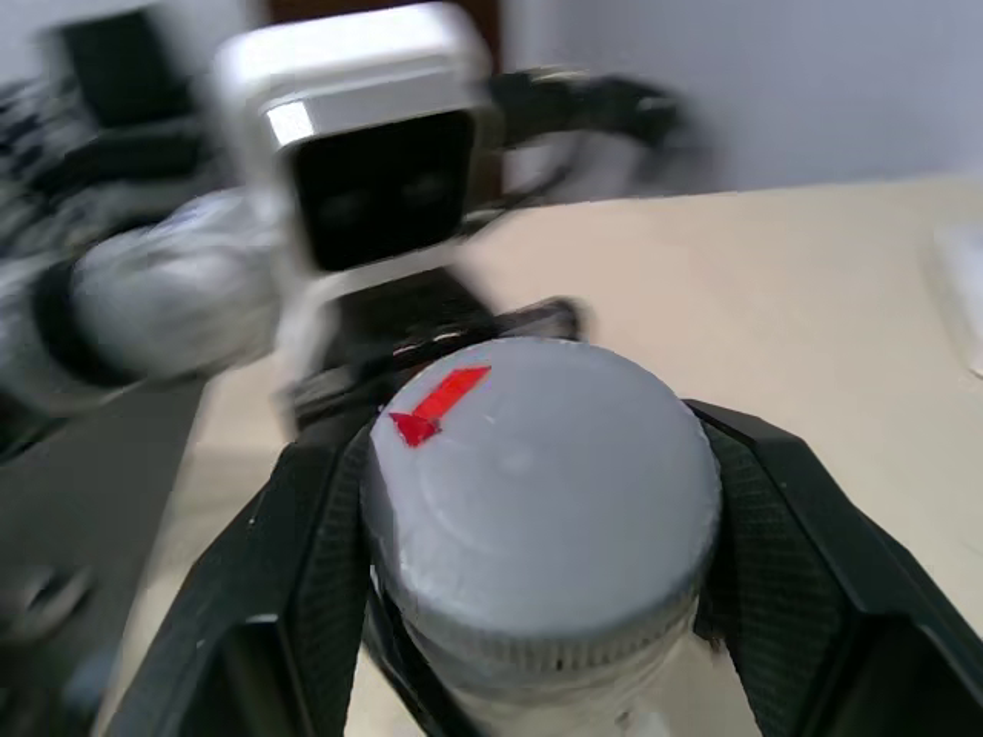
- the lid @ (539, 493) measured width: 0.043 meters.
